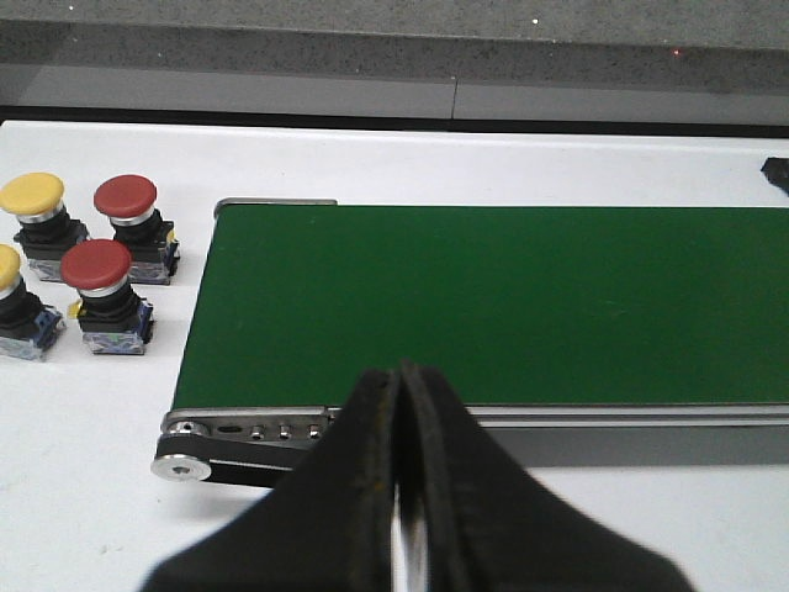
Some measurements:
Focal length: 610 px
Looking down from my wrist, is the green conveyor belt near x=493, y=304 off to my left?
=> no
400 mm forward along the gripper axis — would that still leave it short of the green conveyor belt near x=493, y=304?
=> no
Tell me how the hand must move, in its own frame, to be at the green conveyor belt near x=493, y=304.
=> 61 mm right, 71 mm down and 228 mm forward
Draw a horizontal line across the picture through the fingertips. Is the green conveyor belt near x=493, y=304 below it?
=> no
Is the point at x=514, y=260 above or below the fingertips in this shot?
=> above
